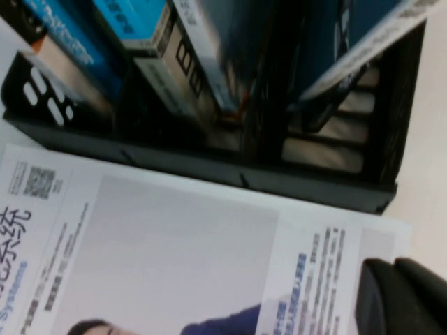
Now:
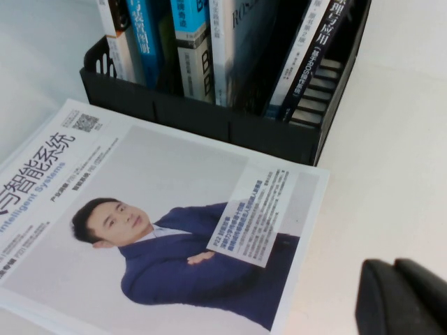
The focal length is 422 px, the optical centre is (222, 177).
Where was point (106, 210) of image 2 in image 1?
out of view
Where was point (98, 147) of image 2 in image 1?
[64, 225]
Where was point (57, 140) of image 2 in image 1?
[9, 221]
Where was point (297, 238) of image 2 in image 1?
out of view
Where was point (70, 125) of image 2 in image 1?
[21, 191]
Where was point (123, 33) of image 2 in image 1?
[45, 41]
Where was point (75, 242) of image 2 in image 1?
out of view
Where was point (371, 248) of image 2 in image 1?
out of view
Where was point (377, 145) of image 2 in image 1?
out of view
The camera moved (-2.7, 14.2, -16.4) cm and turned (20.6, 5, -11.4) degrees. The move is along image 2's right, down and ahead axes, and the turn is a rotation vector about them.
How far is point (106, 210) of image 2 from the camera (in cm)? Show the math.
Same point in image 1: out of view, so can't triangulate
Estimated depth: about 38.0 cm
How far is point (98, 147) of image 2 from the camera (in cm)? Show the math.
Same point in image 1: (64, 225)
Lens distortion: small
With the camera's turn undone = (64, 225) rotated by (-20.6, -5, 11.4) degrees = (-22, 354)
Shift in y = 354 - 147 = 207 px
Pixels from centre = 354 - 177 = 177 px
Depth = (focal length * move down - pixels from centre * move ahead) / shift = (422 * 14.2 - 177 * (-16.4)) / 207 = (5992.4 - (-2902.8)) / 207 = 8895.2 / 207 = 43.0 cm
